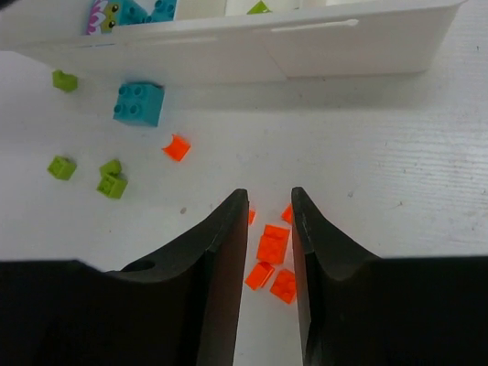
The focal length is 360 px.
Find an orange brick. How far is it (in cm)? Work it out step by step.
Position in the image: (263, 272)
Edges: (251, 287), (267, 264)
Apparent size = √((267 - 251)² + (287 - 264)²) = 28 px
Actual size ≈ 1.8 cm
Distance from the camera = focal length · actual size / apparent size = 360 · 1.8 / 28 = 23.1 cm
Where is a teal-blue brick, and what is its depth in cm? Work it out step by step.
Position in the image: (138, 105)
Edges: (117, 99), (160, 108)
Apparent size = √((160 - 117)² + (108 - 99)²) = 44 px
Actual size ≈ 3.6 cm
Distance from the camera = focal length · actual size / apparent size = 360 · 3.6 / 44 = 29.5 cm
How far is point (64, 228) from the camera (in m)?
0.31
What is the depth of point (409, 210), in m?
0.23
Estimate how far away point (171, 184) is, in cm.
29.0
